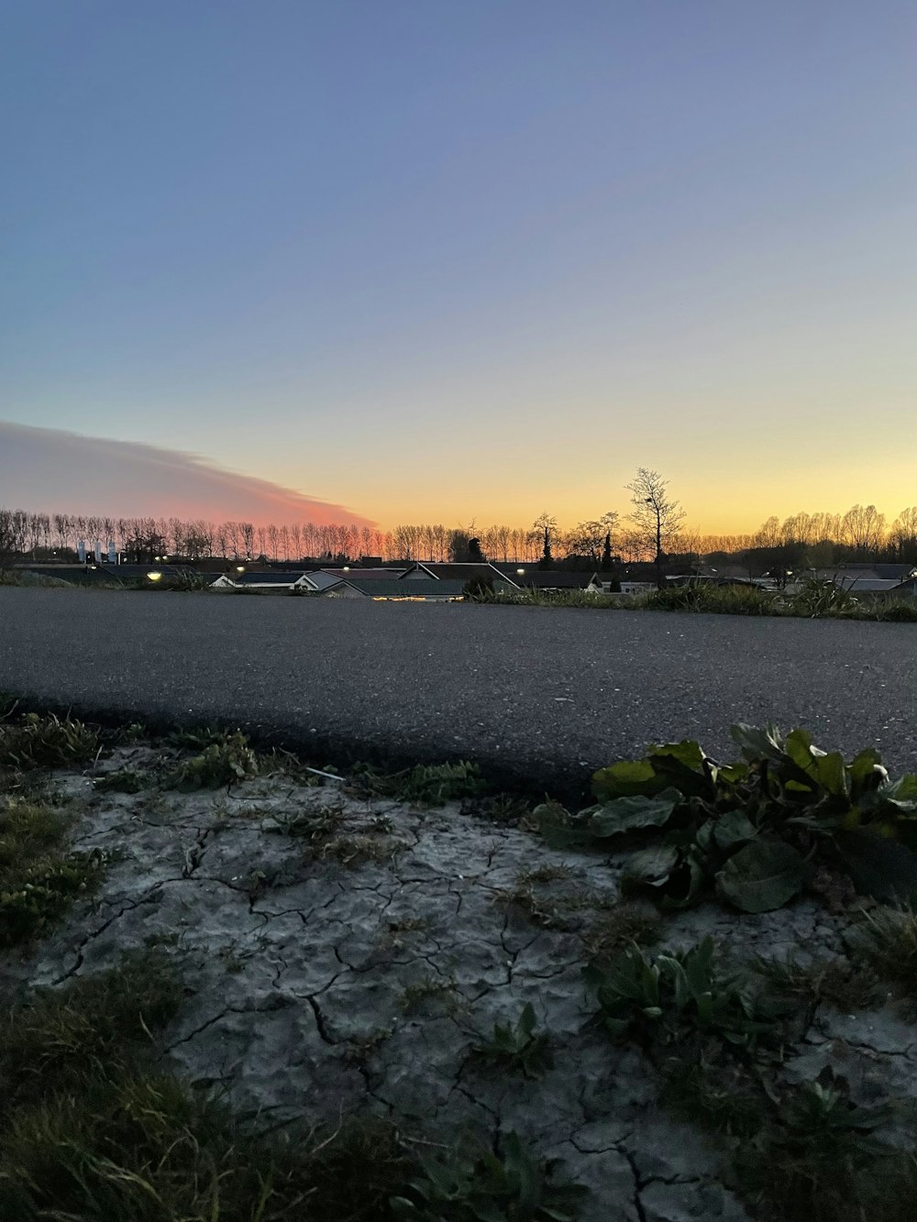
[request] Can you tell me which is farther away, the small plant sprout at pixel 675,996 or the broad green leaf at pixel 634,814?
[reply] the broad green leaf
